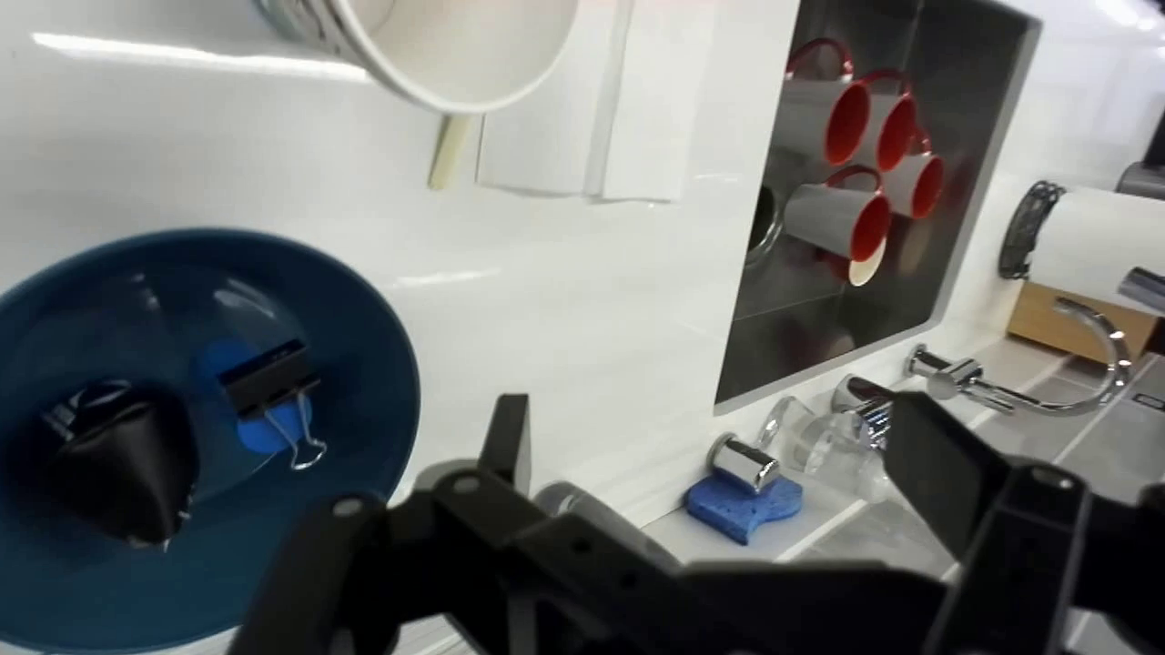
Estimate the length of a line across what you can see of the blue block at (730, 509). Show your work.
Physical size ≈ 11.7 cm
Edges: (686, 508), (798, 512)
Apparent size = √((798 - 686)² + (512 - 508)²) = 112 px
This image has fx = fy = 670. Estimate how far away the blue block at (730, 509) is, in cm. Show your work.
Distance = focal length · physical size / apparent size = 670 · 11.7 / 112 = 70.0 cm
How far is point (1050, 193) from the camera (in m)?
1.03
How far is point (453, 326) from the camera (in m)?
0.40
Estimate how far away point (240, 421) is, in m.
0.29
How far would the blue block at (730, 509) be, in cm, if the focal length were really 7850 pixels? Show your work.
Distance = focal length · physical size / apparent size = 7850 · 11.7 / 112 = 820.0 cm
